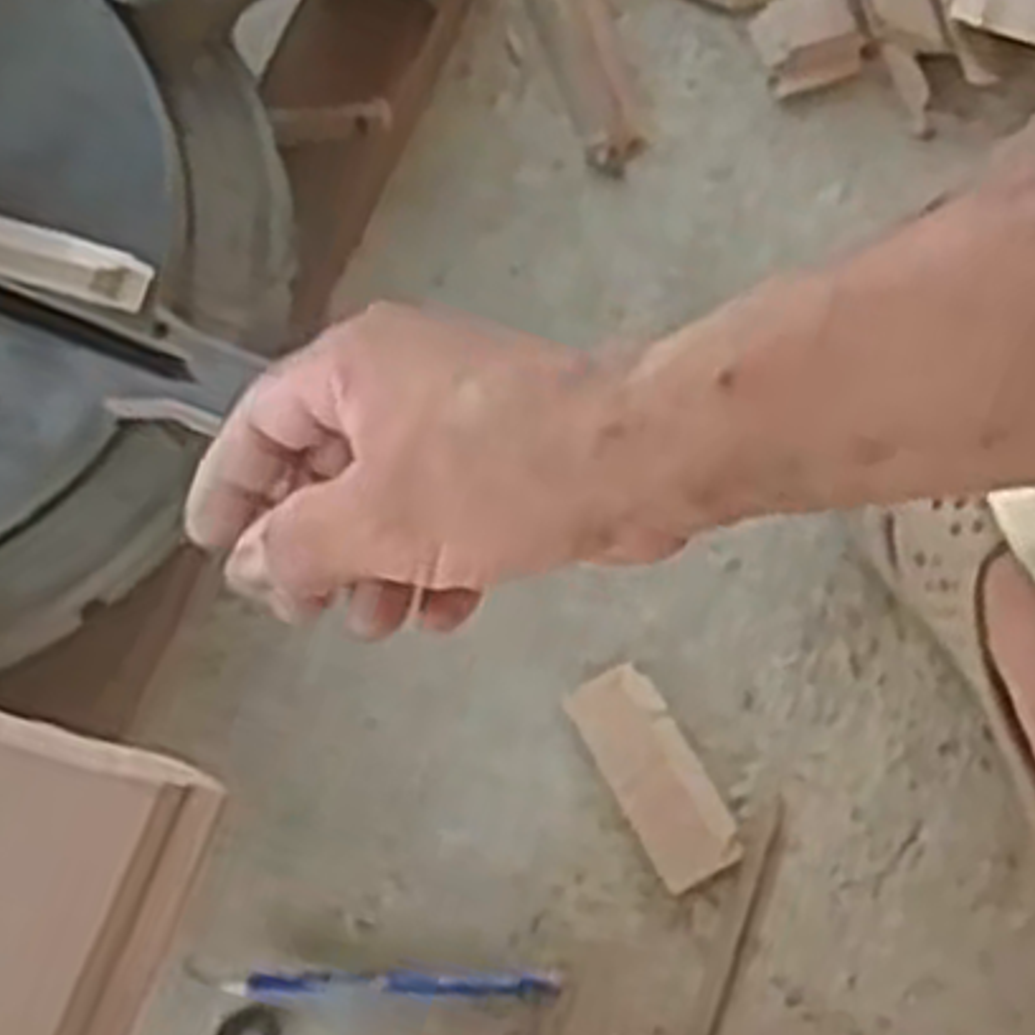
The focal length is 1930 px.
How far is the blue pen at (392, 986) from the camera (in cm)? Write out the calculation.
Edges: (225, 986), (561, 981)
True size across the line of sight: about 12.2 cm
Apparent size = sqrt((561 - 225)^2 + (986 - 981)^2) = 336 px
Depth = focal length * true size / apparent size = 1930 * 12.2 / 336 = 70.1 cm
